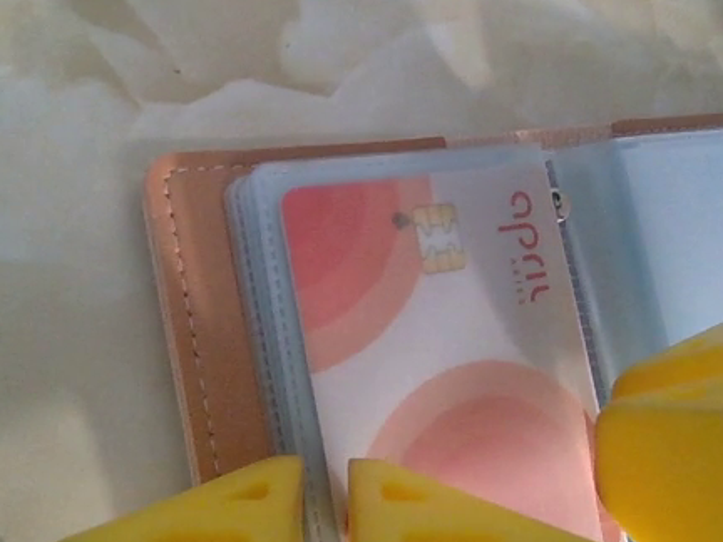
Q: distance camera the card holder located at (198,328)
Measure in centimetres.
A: About 9.8cm
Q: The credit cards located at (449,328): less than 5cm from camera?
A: No
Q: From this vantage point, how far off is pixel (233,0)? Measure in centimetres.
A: About 11.3cm
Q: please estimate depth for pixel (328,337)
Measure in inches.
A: About 3.9in
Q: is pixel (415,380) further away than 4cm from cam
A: Yes
